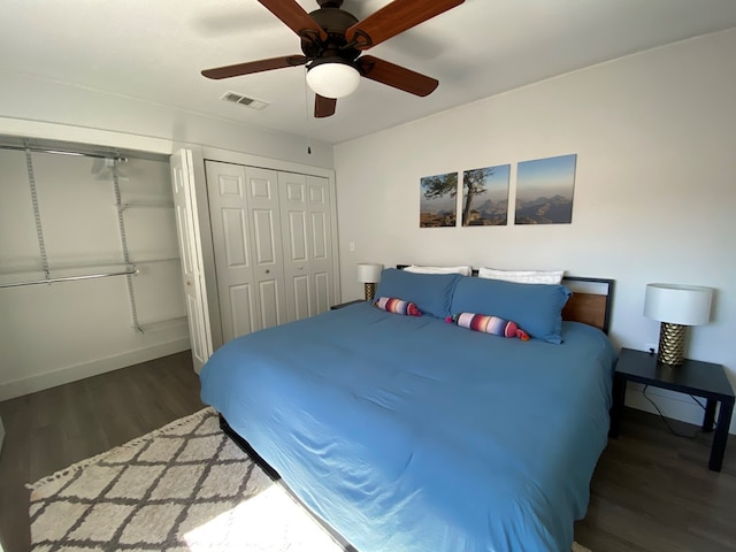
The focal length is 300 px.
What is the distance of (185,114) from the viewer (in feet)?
9.24

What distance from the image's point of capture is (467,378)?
1510mm

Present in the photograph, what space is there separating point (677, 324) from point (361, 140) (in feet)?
11.0

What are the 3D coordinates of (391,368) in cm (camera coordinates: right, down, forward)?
(13, 50, 165)

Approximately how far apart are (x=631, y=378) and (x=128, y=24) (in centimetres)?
352

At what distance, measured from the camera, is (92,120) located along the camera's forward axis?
7.77ft

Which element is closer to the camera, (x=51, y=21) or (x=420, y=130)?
(x=51, y=21)

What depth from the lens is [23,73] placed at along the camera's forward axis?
82.5 inches

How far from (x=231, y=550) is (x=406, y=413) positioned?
3.32ft

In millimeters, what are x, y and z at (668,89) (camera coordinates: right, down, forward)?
(1968, -1223, 1988)

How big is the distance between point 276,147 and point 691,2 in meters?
3.34

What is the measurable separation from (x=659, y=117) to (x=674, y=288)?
1143 millimetres

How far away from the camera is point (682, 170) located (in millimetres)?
2002

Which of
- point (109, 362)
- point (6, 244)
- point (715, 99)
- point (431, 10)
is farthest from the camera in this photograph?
point (109, 362)

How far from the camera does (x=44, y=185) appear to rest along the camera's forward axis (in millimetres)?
2812

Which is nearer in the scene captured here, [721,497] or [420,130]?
[721,497]

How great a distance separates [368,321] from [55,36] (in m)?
2.58

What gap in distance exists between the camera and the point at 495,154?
272cm

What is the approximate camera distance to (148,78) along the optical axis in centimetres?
221

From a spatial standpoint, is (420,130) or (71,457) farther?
(420,130)

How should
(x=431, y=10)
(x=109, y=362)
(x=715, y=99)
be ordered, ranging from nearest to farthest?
1. (x=431, y=10)
2. (x=715, y=99)
3. (x=109, y=362)

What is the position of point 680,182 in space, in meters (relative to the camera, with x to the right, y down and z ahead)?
(2.07, -0.62, 2.01)

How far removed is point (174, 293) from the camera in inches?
144
